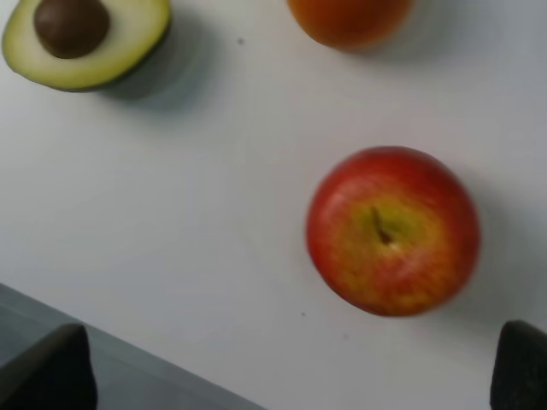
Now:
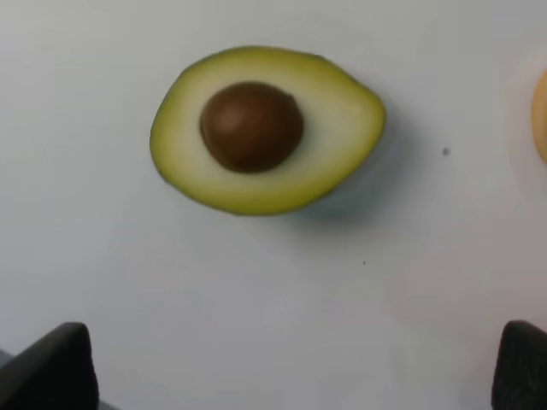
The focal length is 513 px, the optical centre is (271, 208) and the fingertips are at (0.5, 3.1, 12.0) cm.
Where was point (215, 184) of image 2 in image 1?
[49, 69]
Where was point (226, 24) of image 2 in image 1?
out of view
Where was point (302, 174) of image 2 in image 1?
[112, 56]
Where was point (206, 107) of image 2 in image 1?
[35, 11]
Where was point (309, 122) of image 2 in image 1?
[113, 15]
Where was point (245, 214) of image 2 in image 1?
[73, 90]
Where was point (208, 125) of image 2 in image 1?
[36, 22]
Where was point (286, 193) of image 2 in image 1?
[102, 70]
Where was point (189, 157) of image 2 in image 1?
[28, 51]
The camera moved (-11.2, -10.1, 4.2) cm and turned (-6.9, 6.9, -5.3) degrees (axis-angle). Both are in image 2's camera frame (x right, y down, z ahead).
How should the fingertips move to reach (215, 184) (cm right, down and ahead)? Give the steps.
In image 1: (49, 69)
Lens distortion: small
Corrected for the turn = (49, 69) rotated by (6.9, -6.9, 5.3) degrees = (-22, -37)
Shift in x = -22 - 215 = -237 px
Pixels from centre = -22 - 271 = -293 px
Depth = (focal length * move right - pixels from centre * move ahead) / shift = (513 * (-11.2) - (-293) * 4.2) / (-237) = (-5745.6 - (-1230.6)) / (-237) = -4515 / (-237) = 19.1 cm
Right of the camera = (x - centre x) * depth / focal length = (215 - 271) * 19.1 / 513 = -2.1 cm
Down from the camera = (y - centre y) * depth / focal length = (184 - 208) * 19.1 / 513 = -0.9 cm
From the fingertips = (right, down, depth) - fingertips = (-2.1, -0.9, 19.1) - (0.5, 3.1, 12.0) = (-2.6, -4.0, 7.1) cm
Between the fingers? no
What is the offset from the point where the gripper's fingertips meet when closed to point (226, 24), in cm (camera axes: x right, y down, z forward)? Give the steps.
In image 1: out of view, so can't triangulate
Estimated depth ~ 22.4 cm
Right of the camera = (x - centre x) * depth / focal length = (226 - 271) * 22.4 / 513 = -2.0 cm
Down from the camera = (y - centre y) * depth / focal length = (24 - 208) * 22.4 / 513 = -8.0 cm
From the fingertips = (right, down, depth) - fingertips = (-2.0, -8.0, 22.4) - (0.5, 3.1, 12.0) = (-2.5, -11.1, 10.4) cm
Between the fingers? no
